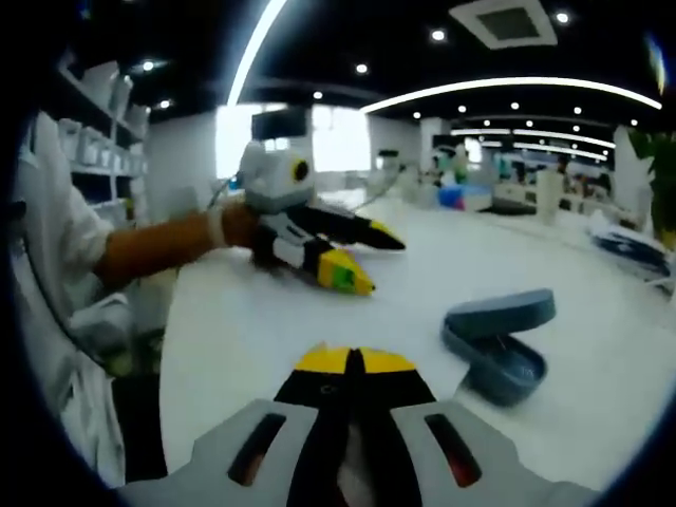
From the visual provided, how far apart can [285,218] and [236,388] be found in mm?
168

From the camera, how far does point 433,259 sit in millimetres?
252

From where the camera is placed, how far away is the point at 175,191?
316.9 centimetres

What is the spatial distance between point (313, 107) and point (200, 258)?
500.2 centimetres

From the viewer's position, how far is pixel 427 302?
170 millimetres

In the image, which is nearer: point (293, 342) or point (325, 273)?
point (293, 342)

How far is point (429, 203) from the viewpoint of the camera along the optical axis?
58.4 cm

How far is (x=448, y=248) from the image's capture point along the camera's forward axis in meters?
0.284

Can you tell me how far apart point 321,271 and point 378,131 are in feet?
18.903

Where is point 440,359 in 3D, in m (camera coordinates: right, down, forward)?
(0.051, 0.065, 0.110)

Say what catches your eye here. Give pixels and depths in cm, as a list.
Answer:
- blue-grey punch (495, 343): 9.3 cm

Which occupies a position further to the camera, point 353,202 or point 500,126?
point 500,126

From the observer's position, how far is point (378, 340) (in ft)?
0.436

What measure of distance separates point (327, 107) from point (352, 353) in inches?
210.50

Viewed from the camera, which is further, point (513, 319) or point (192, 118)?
point (192, 118)

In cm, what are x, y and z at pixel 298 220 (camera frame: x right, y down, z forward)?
(-6.0, -3.0, 25.0)

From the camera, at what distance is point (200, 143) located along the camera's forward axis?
323.4 centimetres

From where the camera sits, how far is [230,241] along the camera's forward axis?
0.902ft
